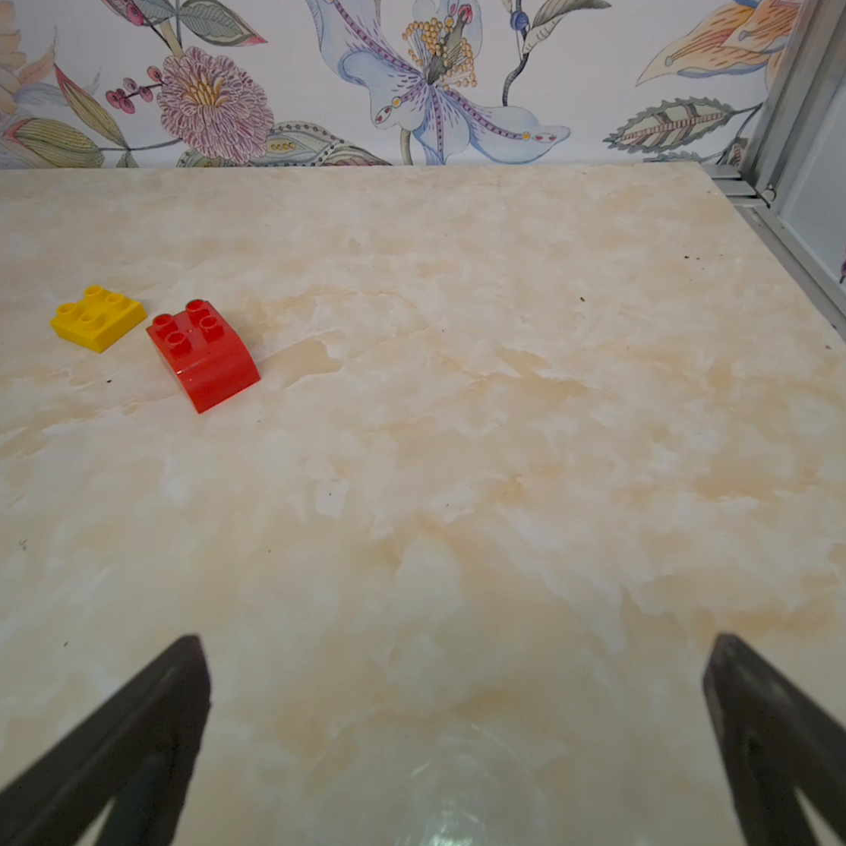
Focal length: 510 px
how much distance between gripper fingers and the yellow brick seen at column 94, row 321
approx. 260 millimeters
